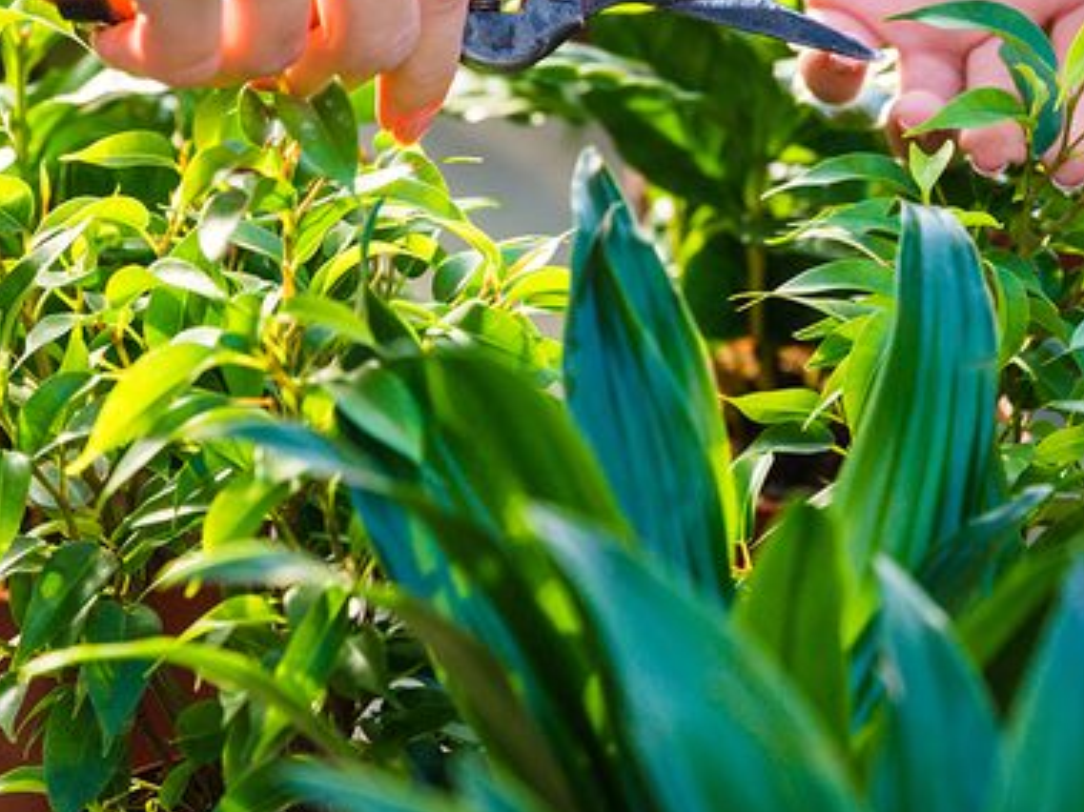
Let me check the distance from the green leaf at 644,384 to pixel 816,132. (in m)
The vector from the green leaf at 644,384 to pixel 816,132 has a length of 0.284 metres.
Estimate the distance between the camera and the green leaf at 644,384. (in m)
The range from the camera to the green leaf at 644,384 is 0.654 metres.
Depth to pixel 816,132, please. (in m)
The camera is separated from pixel 816,132 by 0.932 metres.
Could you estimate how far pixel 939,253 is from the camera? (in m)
Pixel 939,253 appears at a camera distance of 0.669 metres.
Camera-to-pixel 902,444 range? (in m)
The photo places pixel 902,444 at a depth of 0.656 metres.
